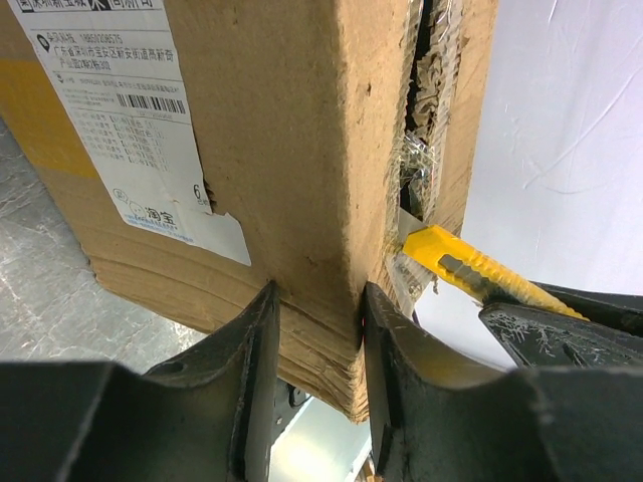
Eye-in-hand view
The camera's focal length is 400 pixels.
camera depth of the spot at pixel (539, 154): 59.0cm.
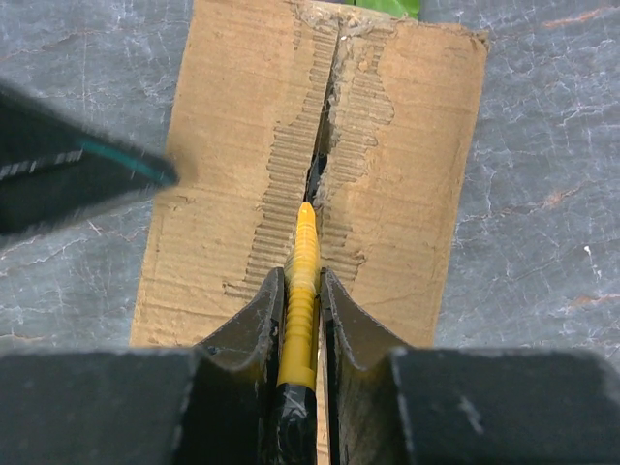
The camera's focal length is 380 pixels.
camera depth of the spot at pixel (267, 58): 18.7cm.
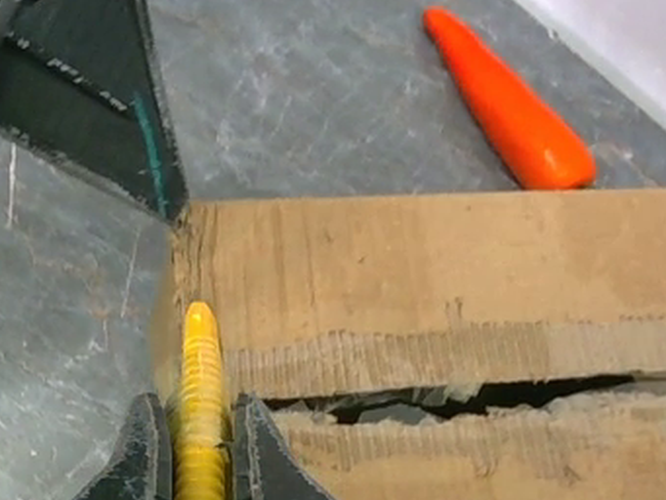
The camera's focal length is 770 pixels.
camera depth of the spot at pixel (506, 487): 25.7cm.
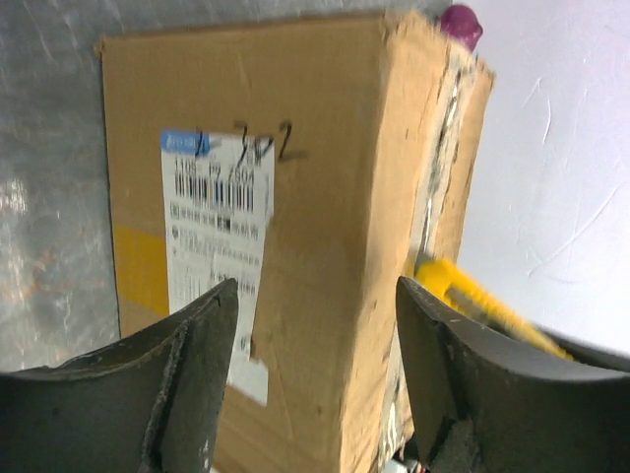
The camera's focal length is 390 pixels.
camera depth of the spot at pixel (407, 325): 12.4cm.
